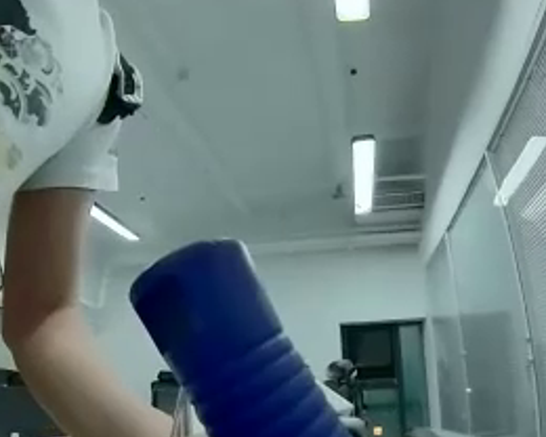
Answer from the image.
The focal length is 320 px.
The depth of the spot at pixel column 353, row 248 exceeds that of the spot at pixel column 509, row 257 by 11 ft.
The distance of the grip at column 282, row 433 from the spot at pixel column 208, row 5 is about 10 ft.
Relative to the grip at column 282, row 433, the spot at pixel column 175, row 169 is further back by 13 ft.
Between the spot at pixel column 175, row 169 and the spot at pixel column 370, row 251, the distance is 10 ft.
